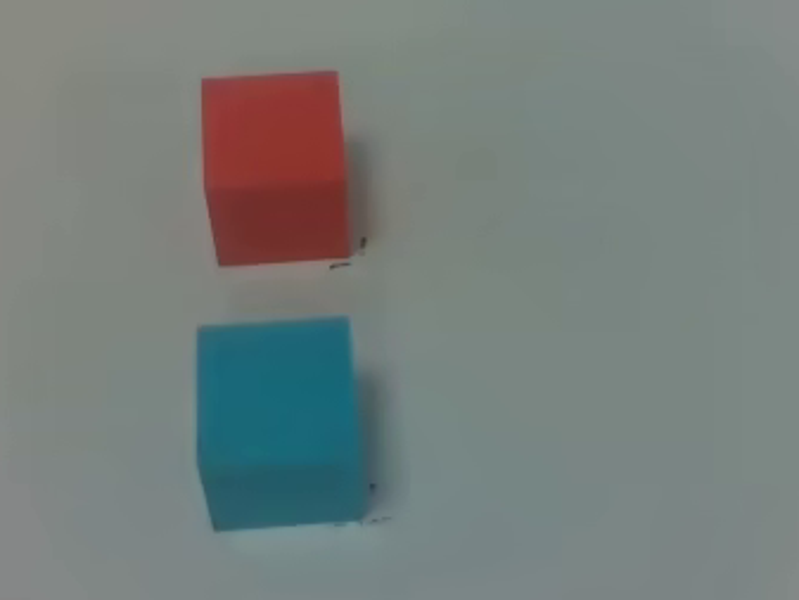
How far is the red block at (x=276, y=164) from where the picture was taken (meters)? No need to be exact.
Around 0.40m.
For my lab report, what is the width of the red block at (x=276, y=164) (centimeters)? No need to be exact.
Maybe 4cm.
